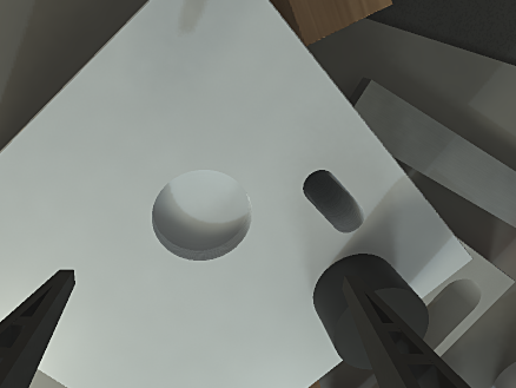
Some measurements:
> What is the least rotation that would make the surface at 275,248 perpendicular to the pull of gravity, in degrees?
0
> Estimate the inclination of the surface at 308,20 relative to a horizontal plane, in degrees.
0
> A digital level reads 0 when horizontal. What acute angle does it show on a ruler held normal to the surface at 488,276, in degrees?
90
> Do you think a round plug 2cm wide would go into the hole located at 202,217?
Yes
